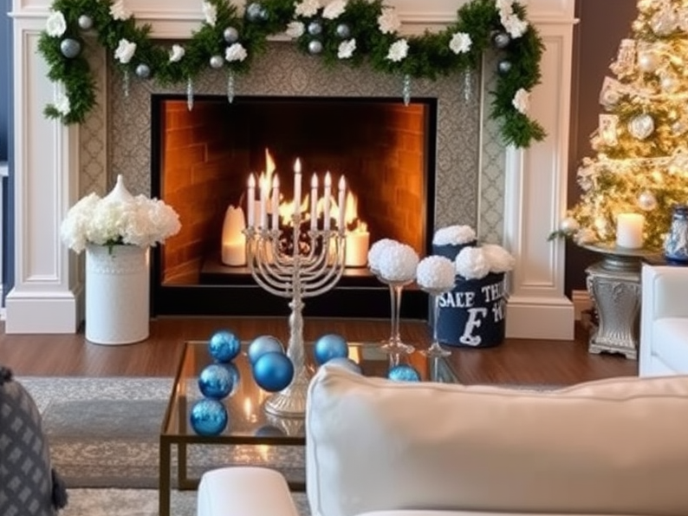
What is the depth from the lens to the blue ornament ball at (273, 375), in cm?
275.0
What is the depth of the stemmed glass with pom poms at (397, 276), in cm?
325.6
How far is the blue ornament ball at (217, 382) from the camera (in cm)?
273.8
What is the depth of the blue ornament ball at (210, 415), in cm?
255.9
